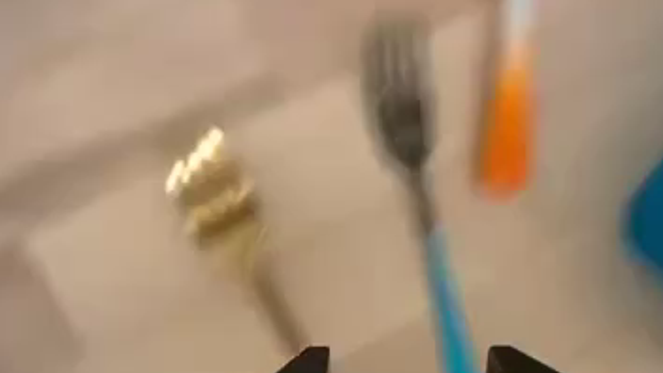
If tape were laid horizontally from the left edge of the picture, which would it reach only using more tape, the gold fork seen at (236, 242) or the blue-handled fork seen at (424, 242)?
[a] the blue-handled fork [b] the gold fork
a
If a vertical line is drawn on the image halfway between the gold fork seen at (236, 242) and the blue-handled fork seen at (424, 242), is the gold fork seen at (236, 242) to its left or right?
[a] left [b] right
a
